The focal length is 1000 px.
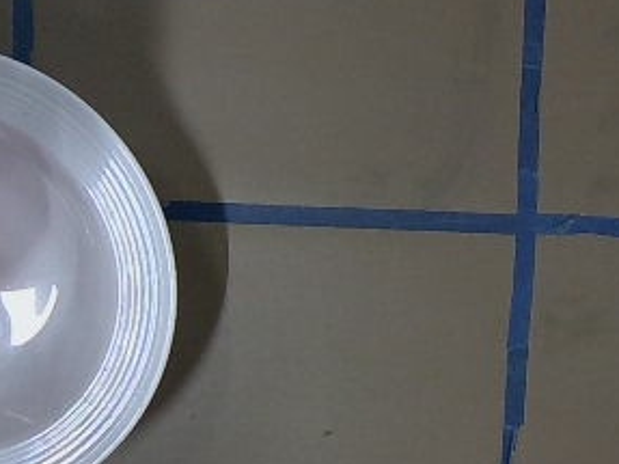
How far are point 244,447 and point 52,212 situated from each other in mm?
149

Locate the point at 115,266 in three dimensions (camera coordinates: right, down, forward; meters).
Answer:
(-0.089, 0.016, 0.486)

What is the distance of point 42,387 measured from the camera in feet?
1.682

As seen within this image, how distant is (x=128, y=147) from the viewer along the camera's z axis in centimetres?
50.0

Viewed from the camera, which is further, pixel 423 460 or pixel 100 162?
pixel 423 460

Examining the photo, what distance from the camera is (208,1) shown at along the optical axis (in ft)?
1.583

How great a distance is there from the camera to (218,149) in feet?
1.623

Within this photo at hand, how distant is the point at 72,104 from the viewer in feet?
1.526

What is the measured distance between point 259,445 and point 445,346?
0.348 feet

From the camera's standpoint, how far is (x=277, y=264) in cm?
50.1

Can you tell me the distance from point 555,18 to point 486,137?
0.066 metres

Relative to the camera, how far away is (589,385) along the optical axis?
0.491 metres

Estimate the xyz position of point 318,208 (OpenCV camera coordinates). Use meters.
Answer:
(0.004, -0.012, 0.493)

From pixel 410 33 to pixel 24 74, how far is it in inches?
6.91

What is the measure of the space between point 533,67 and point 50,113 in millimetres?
223

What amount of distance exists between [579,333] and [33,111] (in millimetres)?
278

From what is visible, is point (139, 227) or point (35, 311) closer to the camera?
point (139, 227)

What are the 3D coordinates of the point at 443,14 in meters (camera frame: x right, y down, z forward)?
(0.063, -0.104, 0.470)

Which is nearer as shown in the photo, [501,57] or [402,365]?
[501,57]

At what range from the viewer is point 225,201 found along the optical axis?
0.499 m

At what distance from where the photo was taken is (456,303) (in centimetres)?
49.3
